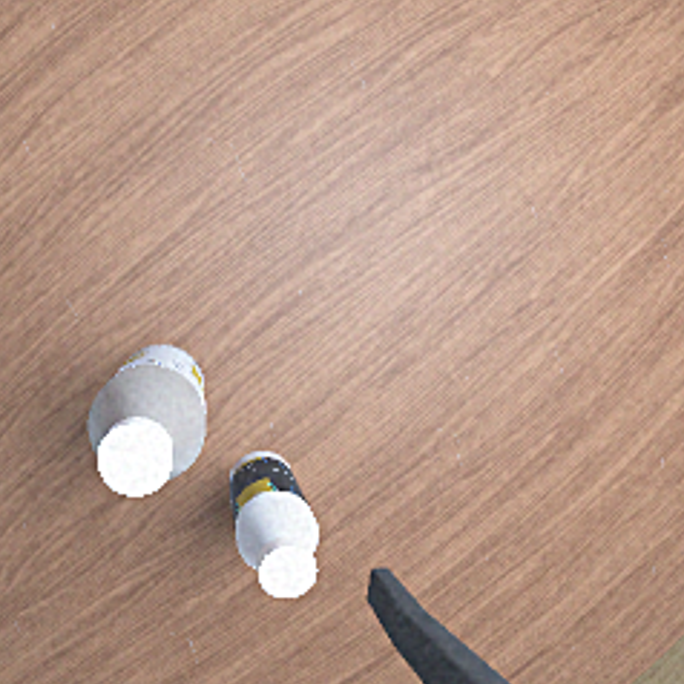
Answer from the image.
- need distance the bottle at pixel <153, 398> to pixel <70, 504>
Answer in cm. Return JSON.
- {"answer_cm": 20.2}
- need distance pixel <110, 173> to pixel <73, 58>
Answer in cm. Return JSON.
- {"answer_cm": 9.5}
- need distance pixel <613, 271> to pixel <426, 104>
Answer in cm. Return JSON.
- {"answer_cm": 20.6}
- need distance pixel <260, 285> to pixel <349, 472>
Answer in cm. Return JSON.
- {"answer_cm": 15.2}
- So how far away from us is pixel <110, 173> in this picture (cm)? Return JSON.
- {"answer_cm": 37.6}
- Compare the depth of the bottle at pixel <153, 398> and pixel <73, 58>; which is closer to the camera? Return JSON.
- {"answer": "bottle at pixel <153, 398>"}
